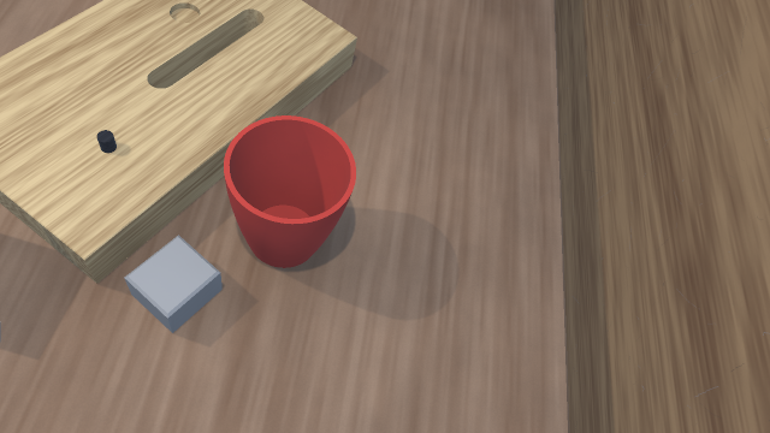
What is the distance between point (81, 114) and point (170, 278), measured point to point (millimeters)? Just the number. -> 103
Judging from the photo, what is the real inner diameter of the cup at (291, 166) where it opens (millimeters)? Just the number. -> 54
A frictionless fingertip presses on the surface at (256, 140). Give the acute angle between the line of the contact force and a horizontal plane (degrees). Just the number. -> 4
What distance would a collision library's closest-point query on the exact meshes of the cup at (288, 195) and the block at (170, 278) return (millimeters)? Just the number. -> 20
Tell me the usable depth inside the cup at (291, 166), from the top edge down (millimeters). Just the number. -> 63
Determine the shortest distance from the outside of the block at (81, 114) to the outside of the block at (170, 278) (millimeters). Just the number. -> 16
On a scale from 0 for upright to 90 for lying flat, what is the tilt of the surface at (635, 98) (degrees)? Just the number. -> 0
